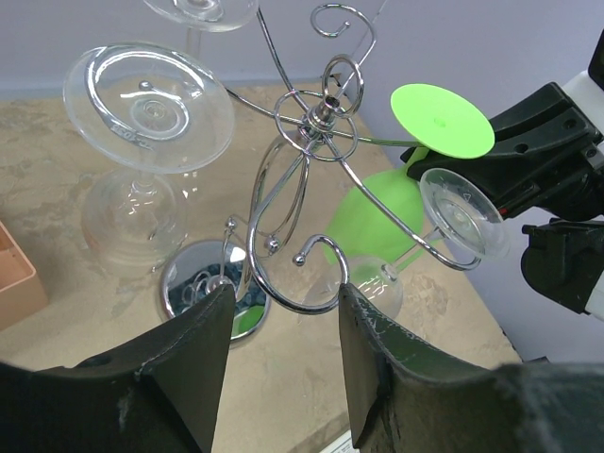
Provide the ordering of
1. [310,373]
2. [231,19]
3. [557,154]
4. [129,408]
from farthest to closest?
1. [310,373]
2. [557,154]
3. [231,19]
4. [129,408]

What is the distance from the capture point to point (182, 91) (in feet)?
0.546

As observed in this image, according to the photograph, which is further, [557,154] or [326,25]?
[326,25]

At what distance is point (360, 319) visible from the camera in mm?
103

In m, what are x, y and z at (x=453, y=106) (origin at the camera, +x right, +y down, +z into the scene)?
(0.104, -0.087, 0.258)

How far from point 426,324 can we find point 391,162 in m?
0.343

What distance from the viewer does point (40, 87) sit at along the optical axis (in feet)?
1.722

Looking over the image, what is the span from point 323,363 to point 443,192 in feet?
1.132

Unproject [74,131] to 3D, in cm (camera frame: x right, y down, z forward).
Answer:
(-32.7, -13.8, 51.0)

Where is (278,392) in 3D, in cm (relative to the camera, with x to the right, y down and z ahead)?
(-3.5, 20.3, 45.7)

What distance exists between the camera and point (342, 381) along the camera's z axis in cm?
49.8

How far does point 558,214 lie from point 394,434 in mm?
327

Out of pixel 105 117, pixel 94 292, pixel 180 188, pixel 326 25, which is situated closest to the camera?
pixel 105 117

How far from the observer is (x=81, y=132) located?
13.6cm

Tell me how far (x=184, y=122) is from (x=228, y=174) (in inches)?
16.97

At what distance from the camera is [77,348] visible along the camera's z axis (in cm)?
39.1

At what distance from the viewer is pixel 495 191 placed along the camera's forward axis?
28.4 cm

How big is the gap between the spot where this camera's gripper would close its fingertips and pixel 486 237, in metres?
0.136

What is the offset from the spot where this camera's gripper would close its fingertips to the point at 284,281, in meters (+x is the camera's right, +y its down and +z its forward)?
(-0.024, 0.051, 0.387)

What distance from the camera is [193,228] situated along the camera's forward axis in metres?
0.515

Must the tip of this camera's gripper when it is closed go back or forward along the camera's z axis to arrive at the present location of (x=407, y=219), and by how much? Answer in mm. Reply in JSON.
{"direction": "forward", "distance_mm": 146}

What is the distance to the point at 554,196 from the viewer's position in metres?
0.284

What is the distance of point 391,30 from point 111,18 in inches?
20.37

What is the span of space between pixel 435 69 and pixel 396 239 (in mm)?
518

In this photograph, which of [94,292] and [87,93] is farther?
[94,292]

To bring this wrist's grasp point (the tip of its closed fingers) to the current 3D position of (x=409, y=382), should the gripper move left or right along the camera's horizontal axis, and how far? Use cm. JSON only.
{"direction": "right", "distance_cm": 2.3}

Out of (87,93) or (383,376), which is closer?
(383,376)
